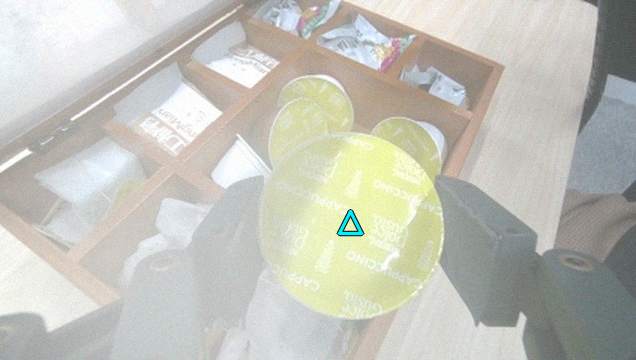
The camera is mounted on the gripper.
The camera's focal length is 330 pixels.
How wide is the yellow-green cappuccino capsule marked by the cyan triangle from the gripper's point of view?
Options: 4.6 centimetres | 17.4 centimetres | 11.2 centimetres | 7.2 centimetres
4.6 centimetres
